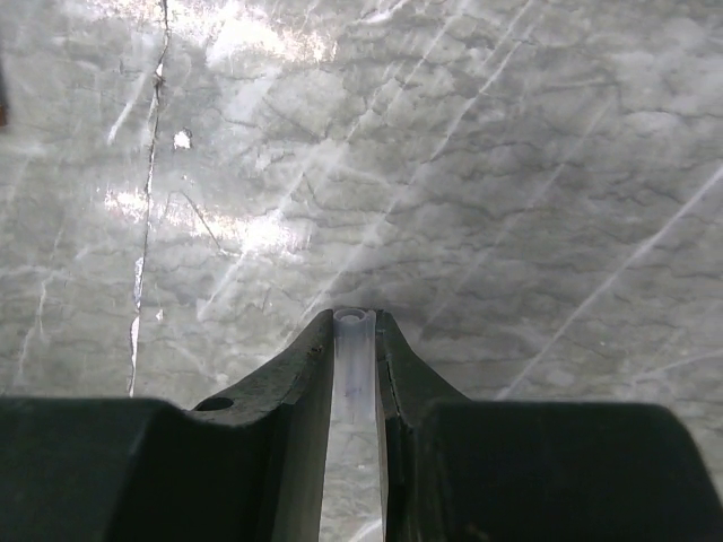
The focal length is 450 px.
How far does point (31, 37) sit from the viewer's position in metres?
0.128

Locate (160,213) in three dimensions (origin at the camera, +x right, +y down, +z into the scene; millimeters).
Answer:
(-68, -18, 144)

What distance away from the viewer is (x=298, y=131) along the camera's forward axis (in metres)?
0.135

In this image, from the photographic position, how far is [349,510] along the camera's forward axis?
18.2 centimetres

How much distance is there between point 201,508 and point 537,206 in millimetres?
127

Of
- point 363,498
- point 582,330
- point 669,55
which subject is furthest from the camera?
point 363,498

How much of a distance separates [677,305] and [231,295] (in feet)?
0.500

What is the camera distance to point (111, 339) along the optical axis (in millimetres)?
159

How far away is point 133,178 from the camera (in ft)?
0.460

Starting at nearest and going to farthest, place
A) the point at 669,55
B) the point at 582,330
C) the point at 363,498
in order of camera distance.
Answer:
the point at 669,55 < the point at 582,330 < the point at 363,498

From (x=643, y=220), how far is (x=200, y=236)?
0.143 meters

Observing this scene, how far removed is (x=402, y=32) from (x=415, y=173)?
0.040 m

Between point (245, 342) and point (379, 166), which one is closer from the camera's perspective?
point (379, 166)

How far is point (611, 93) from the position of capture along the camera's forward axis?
5.09 inches

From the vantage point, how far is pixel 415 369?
94 millimetres

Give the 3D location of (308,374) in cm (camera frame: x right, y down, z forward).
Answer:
(-1.3, 2.2, 9.2)

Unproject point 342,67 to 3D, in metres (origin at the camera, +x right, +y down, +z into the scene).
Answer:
(-0.008, -0.059, 0.129)

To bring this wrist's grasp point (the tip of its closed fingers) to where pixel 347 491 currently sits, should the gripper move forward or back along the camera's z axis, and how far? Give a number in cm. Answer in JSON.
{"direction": "forward", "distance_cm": 3.0}

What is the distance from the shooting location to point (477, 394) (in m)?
0.163

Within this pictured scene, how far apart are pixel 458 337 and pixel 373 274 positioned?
0.038 m

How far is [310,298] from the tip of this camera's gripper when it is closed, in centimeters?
1.7

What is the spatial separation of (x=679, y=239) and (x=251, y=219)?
0.456ft

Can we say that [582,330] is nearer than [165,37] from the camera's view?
No

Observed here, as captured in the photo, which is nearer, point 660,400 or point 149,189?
point 149,189

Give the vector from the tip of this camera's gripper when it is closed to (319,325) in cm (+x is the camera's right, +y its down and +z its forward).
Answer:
(-0.9, -0.2, -2.2)

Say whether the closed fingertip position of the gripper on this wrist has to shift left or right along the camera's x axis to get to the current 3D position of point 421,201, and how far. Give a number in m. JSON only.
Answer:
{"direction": "right", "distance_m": 0.022}

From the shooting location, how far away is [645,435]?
3.2 centimetres
